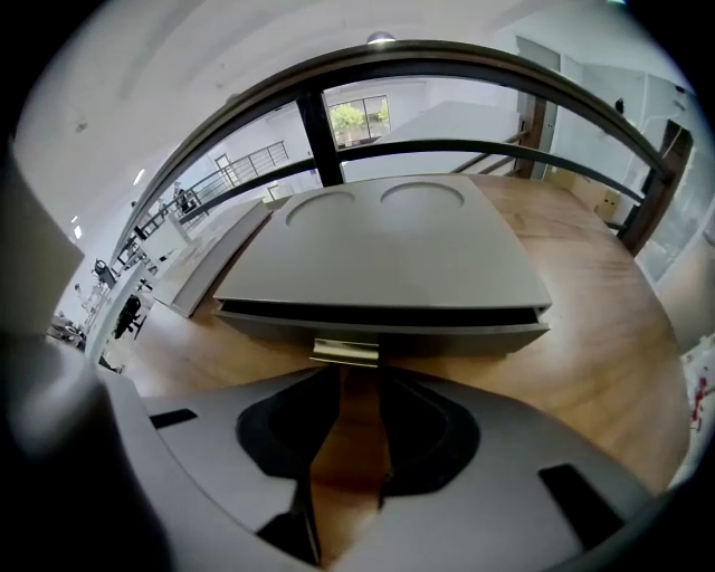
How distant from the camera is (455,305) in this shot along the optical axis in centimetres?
8.0

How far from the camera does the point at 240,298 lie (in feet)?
0.37

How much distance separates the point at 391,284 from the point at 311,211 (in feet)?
0.45

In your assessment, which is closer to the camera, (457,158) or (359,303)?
(359,303)

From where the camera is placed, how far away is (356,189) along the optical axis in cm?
19.0

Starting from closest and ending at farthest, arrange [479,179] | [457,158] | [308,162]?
[479,179] → [308,162] → [457,158]

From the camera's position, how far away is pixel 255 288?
0.12 meters

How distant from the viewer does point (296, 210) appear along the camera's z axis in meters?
0.19

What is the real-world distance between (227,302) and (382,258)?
0.14m

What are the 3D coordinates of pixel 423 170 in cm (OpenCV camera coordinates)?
(70.1, -123.2, 152.0)

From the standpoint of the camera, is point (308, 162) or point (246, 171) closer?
point (308, 162)

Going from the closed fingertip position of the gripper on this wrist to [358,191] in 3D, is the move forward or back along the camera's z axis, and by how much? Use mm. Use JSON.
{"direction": "forward", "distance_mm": 79}

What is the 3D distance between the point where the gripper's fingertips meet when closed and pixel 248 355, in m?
0.11

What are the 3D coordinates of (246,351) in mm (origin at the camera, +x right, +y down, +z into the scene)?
(-112, 65, 145)

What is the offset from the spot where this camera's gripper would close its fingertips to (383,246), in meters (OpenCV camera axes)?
(0.025, -0.081, 0.011)

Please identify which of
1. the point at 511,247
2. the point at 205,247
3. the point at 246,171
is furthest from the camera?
the point at 246,171

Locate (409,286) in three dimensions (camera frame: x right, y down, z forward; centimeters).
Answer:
(2.9, 0.0, 9.3)

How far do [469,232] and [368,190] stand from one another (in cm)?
12.5

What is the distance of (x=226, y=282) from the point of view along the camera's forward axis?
0.429 ft

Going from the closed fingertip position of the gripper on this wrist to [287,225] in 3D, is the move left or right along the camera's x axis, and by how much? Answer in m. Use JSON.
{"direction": "left", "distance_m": 0.070}

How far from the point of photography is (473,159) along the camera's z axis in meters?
1.32

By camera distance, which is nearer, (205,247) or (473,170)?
(205,247)

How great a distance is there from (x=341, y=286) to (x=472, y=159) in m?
2.18

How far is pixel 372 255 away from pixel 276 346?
119mm

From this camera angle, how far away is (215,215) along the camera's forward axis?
3643mm

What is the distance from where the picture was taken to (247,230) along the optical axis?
0.28 meters

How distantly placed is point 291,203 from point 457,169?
204.5 centimetres
